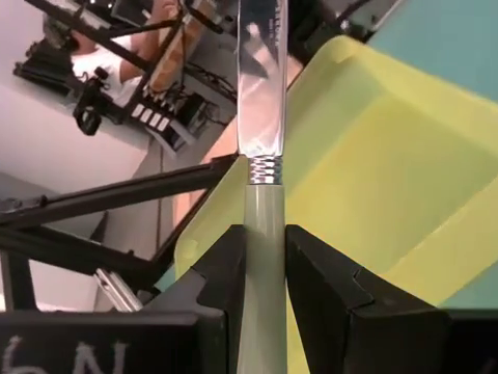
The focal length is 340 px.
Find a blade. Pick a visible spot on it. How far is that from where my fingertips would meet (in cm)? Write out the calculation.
Where the fingertips would meet: at (271, 245), depth ≈ 10.9 cm
Blade: at (252, 98), depth ≈ 9.7 cm
Forward = object depth - fingertip depth = 9.7 - 10.9 = -1.2 cm
Right of the fingertips ≈ -0.6 cm
Down from the fingertips ≈ -4.4 cm
Total distance = √(forward² + right² + down²) = √((-1.2)² + (-0.6)² + (-4.4)²) = 4.6 cm
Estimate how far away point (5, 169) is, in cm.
382.4
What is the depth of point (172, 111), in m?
1.657
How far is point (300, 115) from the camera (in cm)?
31.2
